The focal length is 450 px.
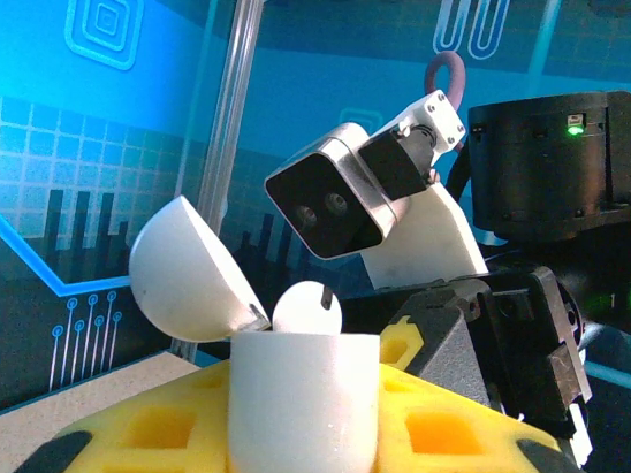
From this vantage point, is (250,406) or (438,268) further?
(438,268)

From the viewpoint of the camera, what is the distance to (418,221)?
167mm

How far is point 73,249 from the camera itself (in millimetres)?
632

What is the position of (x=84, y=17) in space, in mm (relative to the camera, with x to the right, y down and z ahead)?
(-302, -286, 560)

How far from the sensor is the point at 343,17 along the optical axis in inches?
29.78

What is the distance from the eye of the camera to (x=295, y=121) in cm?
80.2

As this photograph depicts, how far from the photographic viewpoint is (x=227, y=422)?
0.068 metres

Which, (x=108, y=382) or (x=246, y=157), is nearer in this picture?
(x=108, y=382)

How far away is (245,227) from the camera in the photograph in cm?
85.3

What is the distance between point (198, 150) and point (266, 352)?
808mm

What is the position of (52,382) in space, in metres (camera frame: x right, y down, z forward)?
(-0.395, 0.219, 0.655)

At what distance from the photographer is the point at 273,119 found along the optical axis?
81.9 cm

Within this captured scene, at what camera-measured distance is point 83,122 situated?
23.54 inches

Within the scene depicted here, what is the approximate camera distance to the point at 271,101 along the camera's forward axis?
2.687 feet

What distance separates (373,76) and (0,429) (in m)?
0.729

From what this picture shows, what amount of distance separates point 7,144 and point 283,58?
47.8 centimetres

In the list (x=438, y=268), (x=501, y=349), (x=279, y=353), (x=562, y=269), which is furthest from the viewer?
(x=562, y=269)

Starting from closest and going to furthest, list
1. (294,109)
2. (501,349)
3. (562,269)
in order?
1. (501,349)
2. (562,269)
3. (294,109)

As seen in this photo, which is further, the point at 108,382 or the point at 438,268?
the point at 108,382

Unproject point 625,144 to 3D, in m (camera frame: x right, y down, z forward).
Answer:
(0.135, -0.040, 0.198)

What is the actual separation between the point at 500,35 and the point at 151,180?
58.9 cm

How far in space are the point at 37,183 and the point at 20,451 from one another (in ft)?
1.067

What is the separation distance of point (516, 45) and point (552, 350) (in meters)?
0.645
